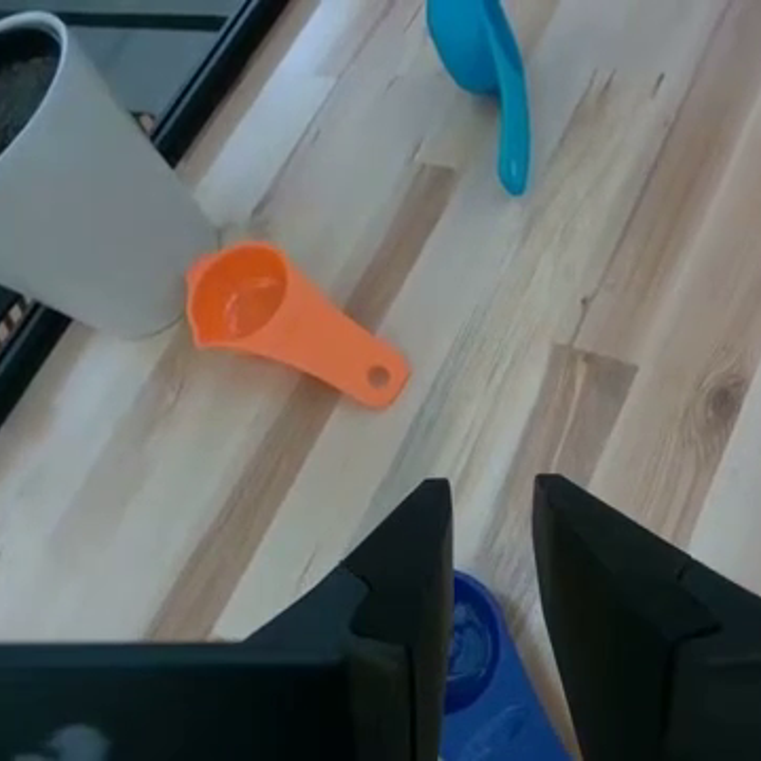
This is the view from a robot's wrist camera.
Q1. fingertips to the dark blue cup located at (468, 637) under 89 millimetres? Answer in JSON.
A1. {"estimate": false}

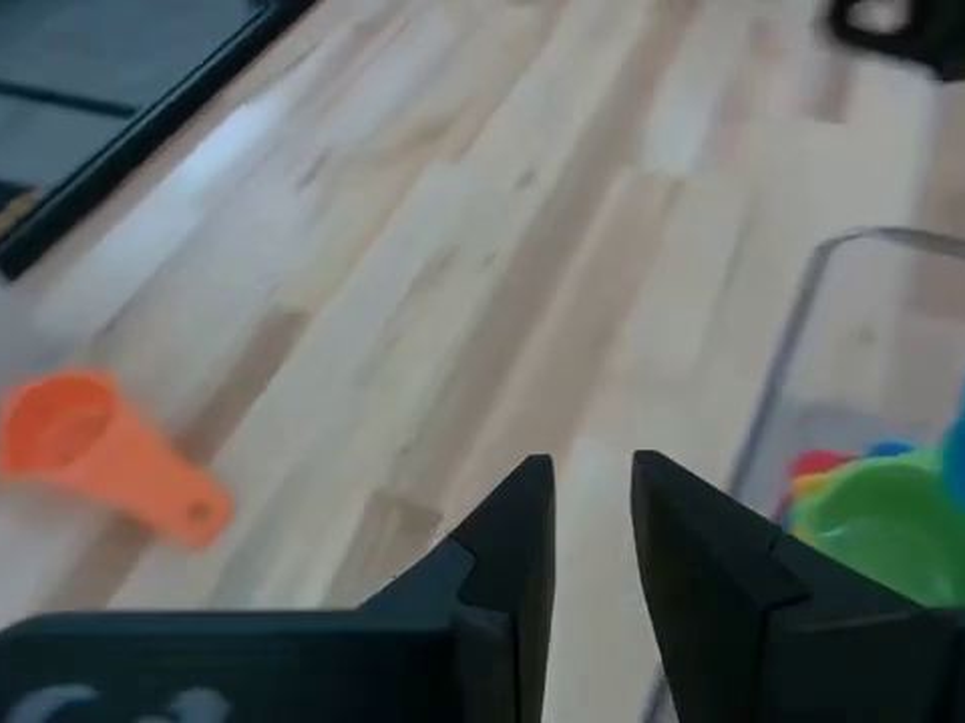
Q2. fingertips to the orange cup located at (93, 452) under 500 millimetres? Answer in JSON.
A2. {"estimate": true}

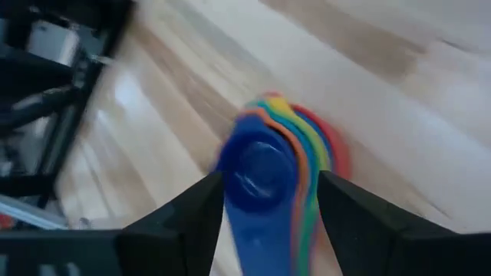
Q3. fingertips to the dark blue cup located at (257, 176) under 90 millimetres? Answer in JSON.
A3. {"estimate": true}

